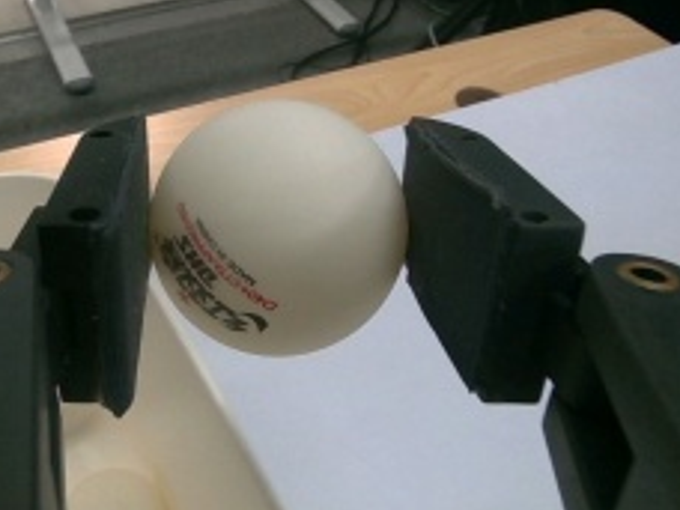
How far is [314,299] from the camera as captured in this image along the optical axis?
0.343 ft

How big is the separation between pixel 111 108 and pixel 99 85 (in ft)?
0.343

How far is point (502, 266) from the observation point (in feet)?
0.286

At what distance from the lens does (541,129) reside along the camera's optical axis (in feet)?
1.704

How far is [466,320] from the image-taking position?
9.6 cm

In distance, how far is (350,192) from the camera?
10.6 cm

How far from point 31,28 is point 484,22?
48.66 inches

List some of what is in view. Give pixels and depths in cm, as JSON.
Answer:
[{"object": "white ping-pong ball", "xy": [281, 228], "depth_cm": 10.0}]

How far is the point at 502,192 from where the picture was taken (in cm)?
9.1

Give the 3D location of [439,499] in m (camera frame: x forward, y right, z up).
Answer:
(0.306, 0.043, -0.110)

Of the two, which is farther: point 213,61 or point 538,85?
point 213,61

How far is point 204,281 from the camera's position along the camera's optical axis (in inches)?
4.07

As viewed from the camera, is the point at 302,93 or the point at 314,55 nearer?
the point at 302,93

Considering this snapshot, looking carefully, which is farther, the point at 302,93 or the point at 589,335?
the point at 302,93

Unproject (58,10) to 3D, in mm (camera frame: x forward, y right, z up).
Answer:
(1671, -781, 681)

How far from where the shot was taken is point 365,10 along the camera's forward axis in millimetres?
2055

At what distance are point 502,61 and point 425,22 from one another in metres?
1.524

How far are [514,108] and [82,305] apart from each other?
0.498 m
